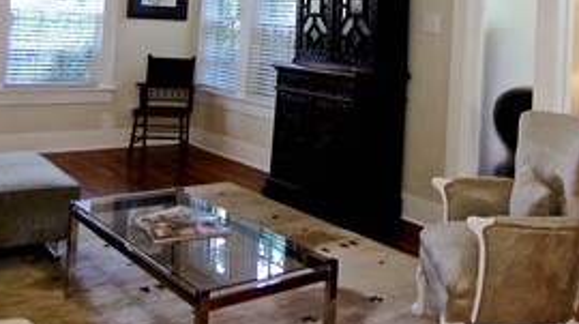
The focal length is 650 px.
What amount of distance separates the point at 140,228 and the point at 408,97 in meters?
2.34

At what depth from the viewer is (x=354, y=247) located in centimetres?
394

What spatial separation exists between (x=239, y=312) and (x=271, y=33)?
11.5 feet

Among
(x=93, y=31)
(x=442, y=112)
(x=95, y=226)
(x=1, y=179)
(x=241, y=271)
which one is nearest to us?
(x=241, y=271)

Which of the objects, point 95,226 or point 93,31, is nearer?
point 95,226

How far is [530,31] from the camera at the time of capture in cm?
517

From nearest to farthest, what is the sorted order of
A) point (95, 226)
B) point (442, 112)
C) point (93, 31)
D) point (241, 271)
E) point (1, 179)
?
point (241, 271)
point (95, 226)
point (1, 179)
point (442, 112)
point (93, 31)

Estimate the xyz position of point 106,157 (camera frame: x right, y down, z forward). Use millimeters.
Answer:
(-1661, -74, 6416)

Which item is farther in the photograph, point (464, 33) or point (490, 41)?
point (490, 41)

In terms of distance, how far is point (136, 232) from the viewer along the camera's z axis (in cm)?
284

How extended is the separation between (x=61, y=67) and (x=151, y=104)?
910 millimetres

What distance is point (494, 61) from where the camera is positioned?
4.93 m

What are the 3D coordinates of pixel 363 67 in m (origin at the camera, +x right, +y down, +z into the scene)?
(0.52, -0.66, 4.42)

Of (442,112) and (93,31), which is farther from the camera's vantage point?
(93,31)

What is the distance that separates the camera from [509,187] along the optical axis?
2927mm

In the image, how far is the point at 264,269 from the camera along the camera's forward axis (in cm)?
246

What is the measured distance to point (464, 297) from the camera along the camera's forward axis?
242 centimetres

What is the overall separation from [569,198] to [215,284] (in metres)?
1.37

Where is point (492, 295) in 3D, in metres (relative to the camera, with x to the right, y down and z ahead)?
(0.76, 0.49, 2.42)

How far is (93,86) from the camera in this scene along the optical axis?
22.5ft

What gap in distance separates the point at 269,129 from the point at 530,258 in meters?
3.88

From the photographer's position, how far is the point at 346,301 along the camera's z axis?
317cm

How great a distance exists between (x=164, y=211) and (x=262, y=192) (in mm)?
2182
